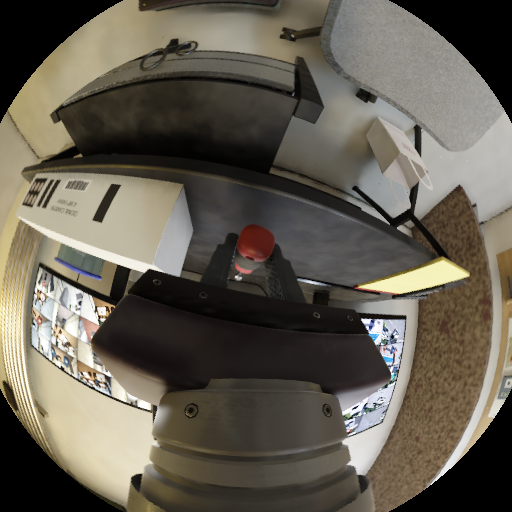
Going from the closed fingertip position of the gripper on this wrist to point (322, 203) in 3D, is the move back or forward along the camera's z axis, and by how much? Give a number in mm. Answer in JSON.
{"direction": "back", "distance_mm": 21}

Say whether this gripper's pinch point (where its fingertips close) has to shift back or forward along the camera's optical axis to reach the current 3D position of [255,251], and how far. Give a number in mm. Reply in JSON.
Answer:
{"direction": "back", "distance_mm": 44}

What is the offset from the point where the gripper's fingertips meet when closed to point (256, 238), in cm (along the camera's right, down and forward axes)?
(0.5, -0.6, -4.3)

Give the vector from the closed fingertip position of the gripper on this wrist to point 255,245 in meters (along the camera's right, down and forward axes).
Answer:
(0.004, 0.000, -0.045)

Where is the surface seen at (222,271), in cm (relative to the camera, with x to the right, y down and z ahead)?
(-2.1, 1.0, 10.6)

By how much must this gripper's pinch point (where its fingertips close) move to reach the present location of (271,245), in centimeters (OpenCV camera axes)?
(1.8, -0.1, -3.8)

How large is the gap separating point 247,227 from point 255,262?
0.033 metres

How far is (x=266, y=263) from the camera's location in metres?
0.171

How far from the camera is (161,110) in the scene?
0.492ft

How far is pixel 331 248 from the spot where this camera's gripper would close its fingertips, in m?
0.139

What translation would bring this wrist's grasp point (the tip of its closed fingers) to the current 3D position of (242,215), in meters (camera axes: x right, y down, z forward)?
(-0.012, -0.041, 0.024)

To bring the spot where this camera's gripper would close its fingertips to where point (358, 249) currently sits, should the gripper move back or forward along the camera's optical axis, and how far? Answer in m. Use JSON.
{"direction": "forward", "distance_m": 0.050}

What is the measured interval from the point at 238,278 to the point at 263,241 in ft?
0.670

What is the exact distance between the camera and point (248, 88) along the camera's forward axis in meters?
0.126

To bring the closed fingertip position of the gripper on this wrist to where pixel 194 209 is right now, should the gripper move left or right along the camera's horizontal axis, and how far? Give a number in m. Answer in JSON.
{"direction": "left", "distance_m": 0.075}

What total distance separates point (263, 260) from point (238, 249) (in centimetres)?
2.4

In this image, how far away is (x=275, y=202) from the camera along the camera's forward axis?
0.568 ft

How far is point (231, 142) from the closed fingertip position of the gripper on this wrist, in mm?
156

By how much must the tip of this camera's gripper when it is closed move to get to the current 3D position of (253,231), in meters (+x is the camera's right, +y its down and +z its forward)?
(0.003, -0.012, -0.041)

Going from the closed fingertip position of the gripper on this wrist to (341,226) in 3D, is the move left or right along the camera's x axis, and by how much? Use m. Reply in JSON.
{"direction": "right", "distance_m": 0.107}
